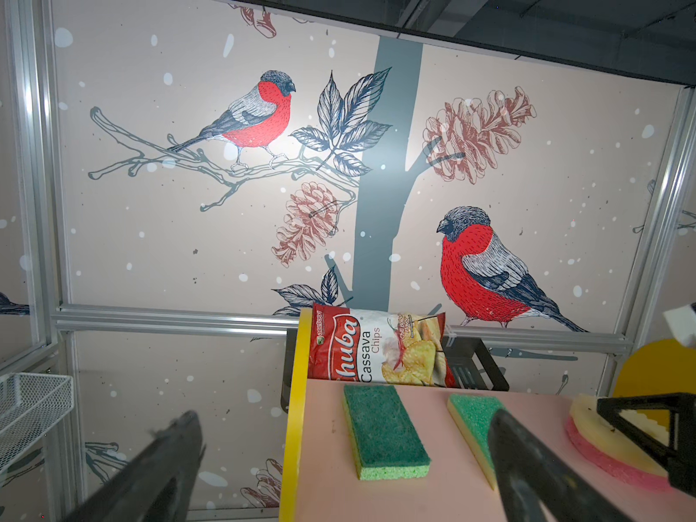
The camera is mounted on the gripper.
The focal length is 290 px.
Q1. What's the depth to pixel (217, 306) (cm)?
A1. 58.9 cm.

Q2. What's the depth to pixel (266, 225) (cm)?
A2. 57.5 cm.

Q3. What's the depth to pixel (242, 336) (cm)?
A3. 60.9 cm.

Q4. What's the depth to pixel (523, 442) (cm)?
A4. 7.9 cm.

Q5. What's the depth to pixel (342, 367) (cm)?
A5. 51.1 cm.

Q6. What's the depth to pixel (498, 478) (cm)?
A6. 9.2 cm.

